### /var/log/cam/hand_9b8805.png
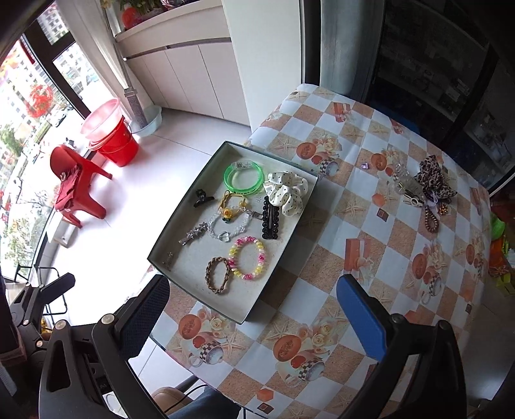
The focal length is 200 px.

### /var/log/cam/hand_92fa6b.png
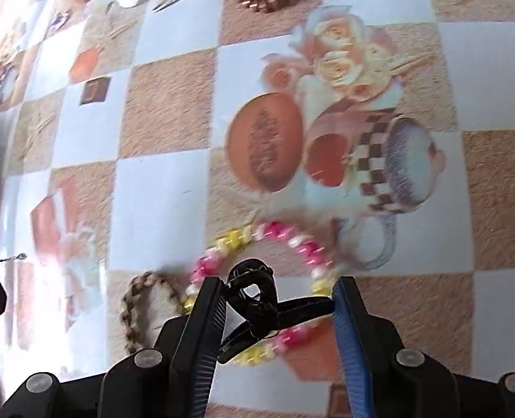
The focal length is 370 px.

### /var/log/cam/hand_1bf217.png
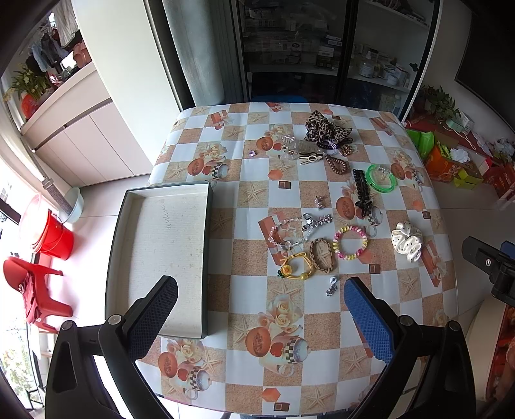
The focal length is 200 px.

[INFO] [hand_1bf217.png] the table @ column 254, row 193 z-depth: 405 mm
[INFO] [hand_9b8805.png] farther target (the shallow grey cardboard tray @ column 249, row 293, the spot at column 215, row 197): the spot at column 215, row 197
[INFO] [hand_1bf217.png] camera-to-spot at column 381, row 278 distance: 310 mm
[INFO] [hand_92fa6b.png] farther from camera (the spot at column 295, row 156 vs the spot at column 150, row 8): the spot at column 150, row 8
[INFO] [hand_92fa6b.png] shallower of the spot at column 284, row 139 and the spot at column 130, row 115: the spot at column 284, row 139
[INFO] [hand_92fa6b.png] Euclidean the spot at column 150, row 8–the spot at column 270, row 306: 228 mm
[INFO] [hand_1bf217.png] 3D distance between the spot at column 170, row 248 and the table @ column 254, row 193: 203 mm
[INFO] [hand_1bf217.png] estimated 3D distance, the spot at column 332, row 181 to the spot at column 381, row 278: 229 mm
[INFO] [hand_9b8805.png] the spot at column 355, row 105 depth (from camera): 450 mm
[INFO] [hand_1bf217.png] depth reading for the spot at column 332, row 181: 408 mm
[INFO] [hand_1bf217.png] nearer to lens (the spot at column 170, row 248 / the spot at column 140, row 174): the spot at column 170, row 248
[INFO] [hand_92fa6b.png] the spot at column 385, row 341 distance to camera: 86 mm
